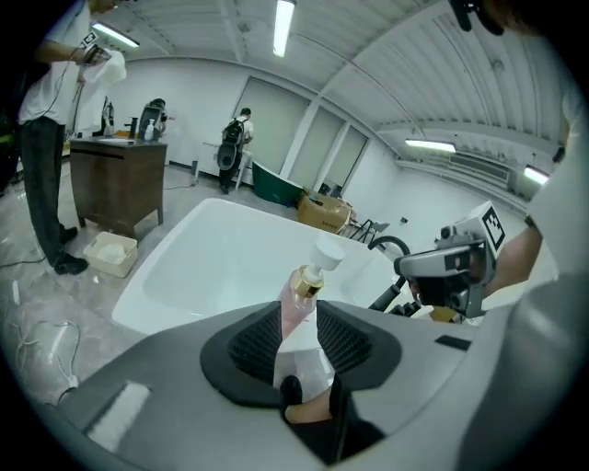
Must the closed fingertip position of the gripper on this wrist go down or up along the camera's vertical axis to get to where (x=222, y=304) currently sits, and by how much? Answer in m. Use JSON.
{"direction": "down", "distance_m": 0.337}

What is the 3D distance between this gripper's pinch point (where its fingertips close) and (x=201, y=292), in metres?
0.651

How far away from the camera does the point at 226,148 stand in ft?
6.611

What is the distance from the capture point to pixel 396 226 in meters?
3.530

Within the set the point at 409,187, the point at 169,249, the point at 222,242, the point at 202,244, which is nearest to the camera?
the point at 169,249

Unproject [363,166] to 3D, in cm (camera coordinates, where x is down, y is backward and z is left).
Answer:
(-194.9, -354.1, -191.8)

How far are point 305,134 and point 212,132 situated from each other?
2.228m

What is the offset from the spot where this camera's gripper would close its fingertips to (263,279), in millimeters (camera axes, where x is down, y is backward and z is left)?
(261, -825, 237)

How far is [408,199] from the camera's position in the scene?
3324 millimetres

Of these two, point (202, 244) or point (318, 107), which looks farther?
point (318, 107)

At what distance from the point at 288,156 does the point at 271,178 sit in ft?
3.305

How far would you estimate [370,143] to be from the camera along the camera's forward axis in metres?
3.248

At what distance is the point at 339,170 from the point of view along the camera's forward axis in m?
3.660

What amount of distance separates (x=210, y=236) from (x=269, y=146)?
3263 mm

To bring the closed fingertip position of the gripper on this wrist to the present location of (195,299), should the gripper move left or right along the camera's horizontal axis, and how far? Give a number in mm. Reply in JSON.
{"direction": "left", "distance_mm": 431}

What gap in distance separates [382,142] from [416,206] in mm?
2113

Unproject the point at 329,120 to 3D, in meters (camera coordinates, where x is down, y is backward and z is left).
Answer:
(-3.001, -2.974, -0.854)

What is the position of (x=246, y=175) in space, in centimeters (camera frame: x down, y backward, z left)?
(-142.1, -306.4, 119.6)

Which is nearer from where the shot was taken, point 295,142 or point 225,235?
point 225,235

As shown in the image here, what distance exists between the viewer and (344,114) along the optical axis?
282.9 cm

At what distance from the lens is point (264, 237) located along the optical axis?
864 millimetres

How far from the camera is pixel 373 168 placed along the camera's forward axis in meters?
3.599

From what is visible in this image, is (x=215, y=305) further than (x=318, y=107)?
No

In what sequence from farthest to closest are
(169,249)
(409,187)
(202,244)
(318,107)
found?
(409,187), (318,107), (202,244), (169,249)

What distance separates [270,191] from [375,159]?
3.216 m

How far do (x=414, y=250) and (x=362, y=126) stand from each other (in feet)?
11.735

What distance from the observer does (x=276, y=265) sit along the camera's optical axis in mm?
941
